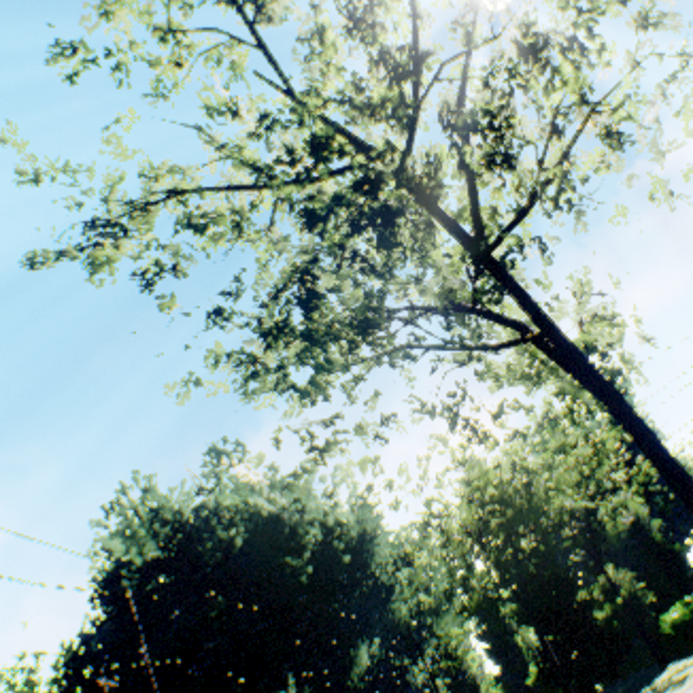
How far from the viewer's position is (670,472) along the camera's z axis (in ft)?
43.6

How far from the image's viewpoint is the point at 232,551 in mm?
55742

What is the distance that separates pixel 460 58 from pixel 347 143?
3.00 metres

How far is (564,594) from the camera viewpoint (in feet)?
189

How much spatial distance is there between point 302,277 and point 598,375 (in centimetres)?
745

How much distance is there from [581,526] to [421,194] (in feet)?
212

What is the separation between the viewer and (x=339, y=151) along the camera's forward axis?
1458 centimetres

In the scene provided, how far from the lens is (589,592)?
184ft

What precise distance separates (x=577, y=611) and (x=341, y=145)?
5326 cm

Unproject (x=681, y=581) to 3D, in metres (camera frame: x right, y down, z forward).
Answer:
(34.49, 23.53, 67.75)

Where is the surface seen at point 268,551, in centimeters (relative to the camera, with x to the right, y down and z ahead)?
(-583, 1688, 6169)

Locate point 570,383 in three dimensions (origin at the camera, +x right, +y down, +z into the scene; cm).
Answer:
(567, 85, 1642)

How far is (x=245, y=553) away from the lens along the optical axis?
195ft

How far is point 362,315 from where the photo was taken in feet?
57.6

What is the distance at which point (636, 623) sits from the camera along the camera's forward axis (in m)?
56.5

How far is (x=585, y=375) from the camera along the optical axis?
14.2m
